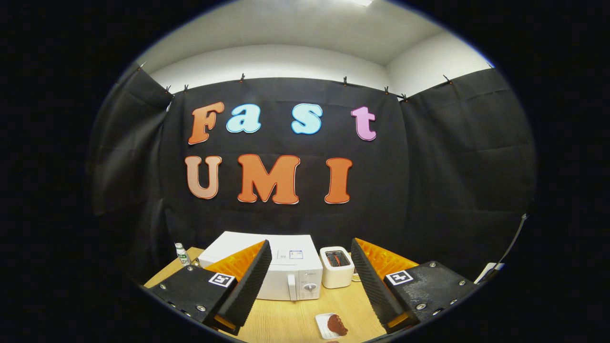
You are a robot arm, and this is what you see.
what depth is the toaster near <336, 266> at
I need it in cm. 51 centimetres
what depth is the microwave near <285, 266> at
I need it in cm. 41 centimetres
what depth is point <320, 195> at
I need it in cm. 91 centimetres
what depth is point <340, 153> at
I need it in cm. 92 centimetres
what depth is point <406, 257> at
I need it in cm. 88 centimetres
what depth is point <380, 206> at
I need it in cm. 95 centimetres
